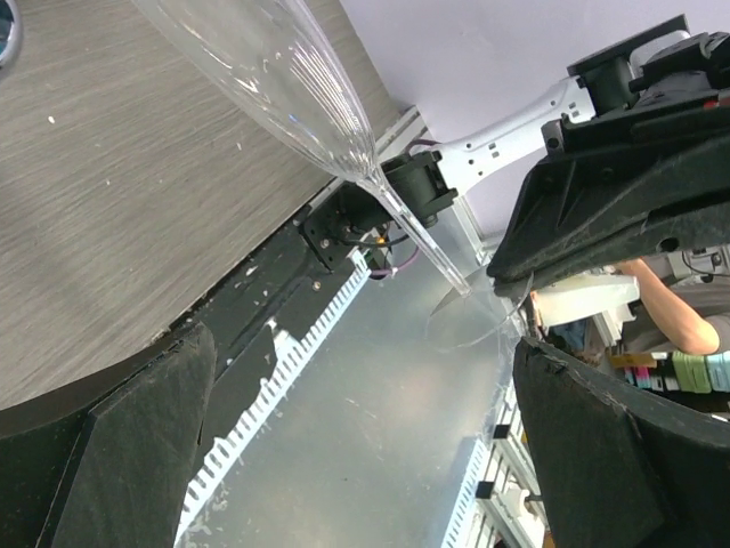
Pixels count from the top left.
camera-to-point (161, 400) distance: 0.108 metres
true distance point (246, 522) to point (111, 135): 0.371 metres
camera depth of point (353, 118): 0.192 metres
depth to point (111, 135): 0.439 metres
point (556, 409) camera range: 0.110 metres
